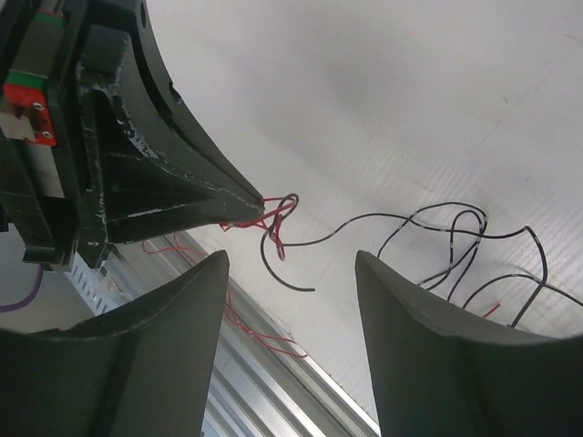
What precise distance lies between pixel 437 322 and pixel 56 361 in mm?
70

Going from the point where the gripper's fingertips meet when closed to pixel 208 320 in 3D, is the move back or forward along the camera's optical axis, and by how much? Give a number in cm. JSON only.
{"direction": "back", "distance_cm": 3.1}

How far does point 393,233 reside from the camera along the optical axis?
253 mm

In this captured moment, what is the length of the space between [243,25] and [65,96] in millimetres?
257

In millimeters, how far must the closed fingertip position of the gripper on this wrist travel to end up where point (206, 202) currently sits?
54

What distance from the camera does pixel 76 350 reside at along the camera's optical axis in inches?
1.87

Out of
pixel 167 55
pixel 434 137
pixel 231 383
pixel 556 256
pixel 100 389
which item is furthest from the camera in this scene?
pixel 167 55

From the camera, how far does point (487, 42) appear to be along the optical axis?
0.740 ft

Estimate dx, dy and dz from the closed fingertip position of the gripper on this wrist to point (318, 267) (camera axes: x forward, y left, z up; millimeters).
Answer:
(130, -20, -21)

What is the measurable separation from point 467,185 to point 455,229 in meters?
0.030

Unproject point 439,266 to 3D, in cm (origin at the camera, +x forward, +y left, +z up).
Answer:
(24.0, -9.8, -3.2)

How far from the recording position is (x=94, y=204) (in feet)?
0.439

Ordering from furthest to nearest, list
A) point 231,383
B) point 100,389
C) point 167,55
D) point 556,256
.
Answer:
point 167,55 → point 231,383 → point 556,256 → point 100,389

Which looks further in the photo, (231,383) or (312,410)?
(231,383)

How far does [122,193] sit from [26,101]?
0.212 ft

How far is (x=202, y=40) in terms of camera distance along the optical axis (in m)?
0.326

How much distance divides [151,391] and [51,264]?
0.090 meters

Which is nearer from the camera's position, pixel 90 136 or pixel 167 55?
pixel 90 136

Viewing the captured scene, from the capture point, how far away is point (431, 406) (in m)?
0.071

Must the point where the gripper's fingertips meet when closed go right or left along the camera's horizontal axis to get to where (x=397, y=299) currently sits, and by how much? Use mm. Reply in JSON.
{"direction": "right", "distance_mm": 29}

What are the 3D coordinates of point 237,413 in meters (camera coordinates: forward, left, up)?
(0.314, 0.052, -0.176)

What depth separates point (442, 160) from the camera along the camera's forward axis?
0.780 ft

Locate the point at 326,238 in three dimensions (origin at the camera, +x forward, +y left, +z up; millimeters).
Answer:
(276, -24, -15)

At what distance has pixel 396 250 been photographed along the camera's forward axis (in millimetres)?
252

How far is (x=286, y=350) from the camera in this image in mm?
294

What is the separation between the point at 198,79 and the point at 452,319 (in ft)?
1.044

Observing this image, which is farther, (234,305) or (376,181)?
(234,305)
